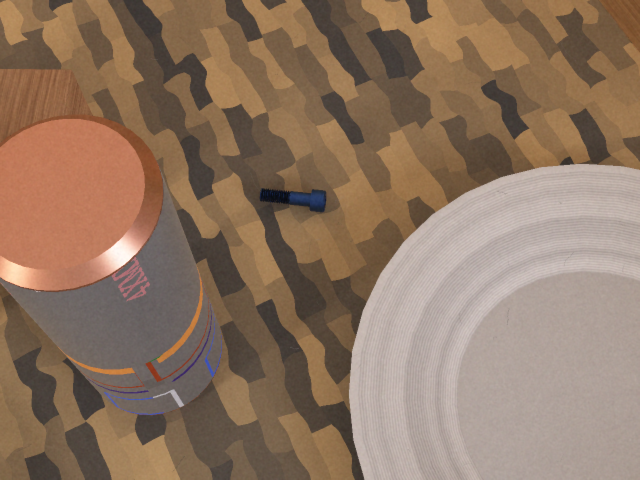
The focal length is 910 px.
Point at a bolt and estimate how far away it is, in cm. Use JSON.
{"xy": [296, 198], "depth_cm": 38.0}
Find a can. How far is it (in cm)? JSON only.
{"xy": [105, 262], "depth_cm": 23.2}
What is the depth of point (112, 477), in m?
0.34
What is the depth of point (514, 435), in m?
0.34
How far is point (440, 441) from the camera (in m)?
0.33
